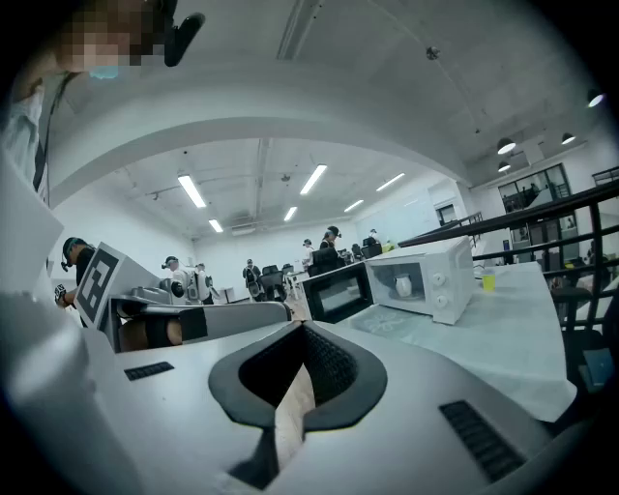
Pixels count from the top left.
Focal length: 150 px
Q: If you stretched a string from pixel column 389, row 218 straight to the cup at column 403, row 285, how long would it be (m)?
A: 5.44 m
Q: The cup at column 403, row 285 is less than 1 m from camera, true?
A: yes
Q: Guess how far pixel column 286, row 170 is from the lens. I need it in m.
A: 3.49 m
Q: Is pixel column 430, row 193 more distant from the camera than 2 m?
A: yes
